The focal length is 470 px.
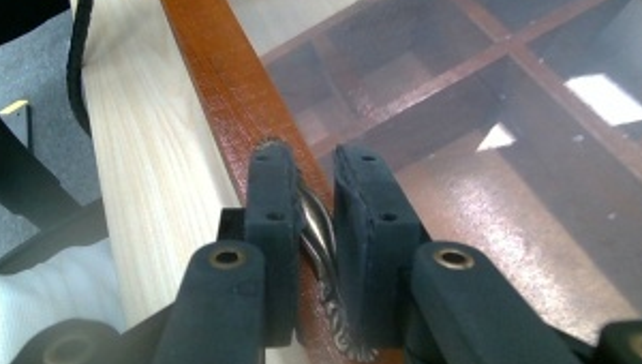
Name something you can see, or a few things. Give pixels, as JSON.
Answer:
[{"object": "small metal handle", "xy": [322, 245]}]

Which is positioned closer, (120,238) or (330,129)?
(330,129)

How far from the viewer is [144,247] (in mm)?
267

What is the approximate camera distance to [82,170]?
1.369 m

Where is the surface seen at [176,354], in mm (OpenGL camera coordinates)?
(-16, -20, -52)

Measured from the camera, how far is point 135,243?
270 mm

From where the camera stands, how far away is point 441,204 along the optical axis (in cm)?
16.3

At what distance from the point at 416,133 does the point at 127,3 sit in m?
0.315

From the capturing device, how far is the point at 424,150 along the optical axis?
0.574 ft

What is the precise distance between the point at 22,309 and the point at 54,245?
18.2 cm

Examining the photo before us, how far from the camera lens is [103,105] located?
1.080ft

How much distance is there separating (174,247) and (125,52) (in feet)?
0.592

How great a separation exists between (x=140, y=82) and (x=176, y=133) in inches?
2.58

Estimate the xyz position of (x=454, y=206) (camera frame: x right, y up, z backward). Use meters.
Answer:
(0.044, -0.008, -0.162)

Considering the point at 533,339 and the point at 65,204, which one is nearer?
the point at 533,339

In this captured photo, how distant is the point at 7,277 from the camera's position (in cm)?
35.9

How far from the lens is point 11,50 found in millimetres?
1768

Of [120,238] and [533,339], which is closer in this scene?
[533,339]
